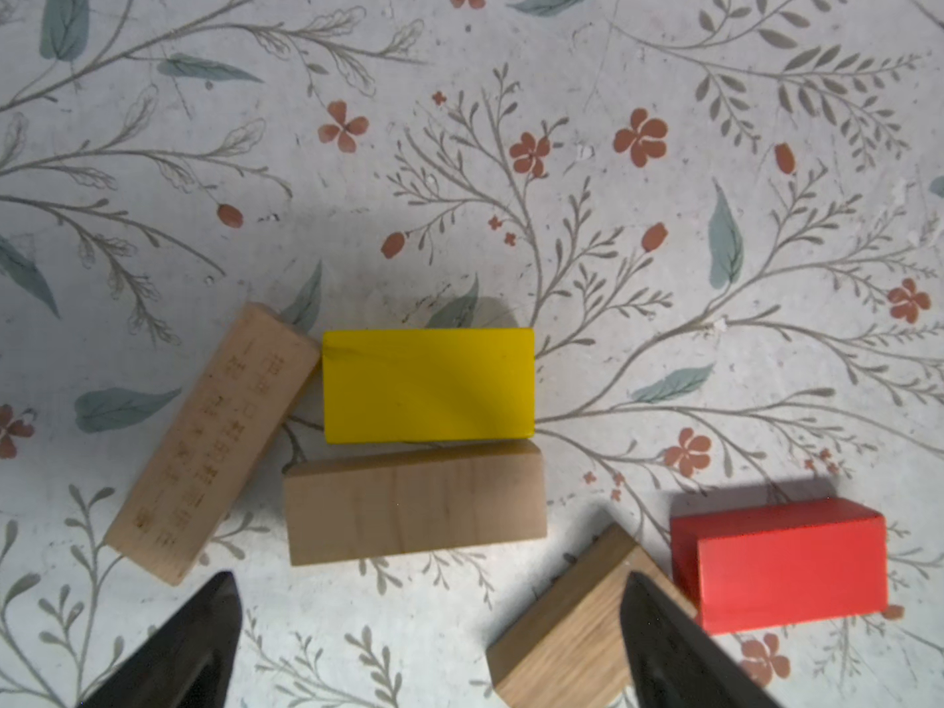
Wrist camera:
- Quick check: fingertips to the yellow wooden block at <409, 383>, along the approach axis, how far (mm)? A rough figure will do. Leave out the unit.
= 44
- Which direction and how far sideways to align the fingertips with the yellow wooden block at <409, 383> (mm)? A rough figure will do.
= left by 5
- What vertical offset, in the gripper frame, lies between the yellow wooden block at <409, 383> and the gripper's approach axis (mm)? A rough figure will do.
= up by 23
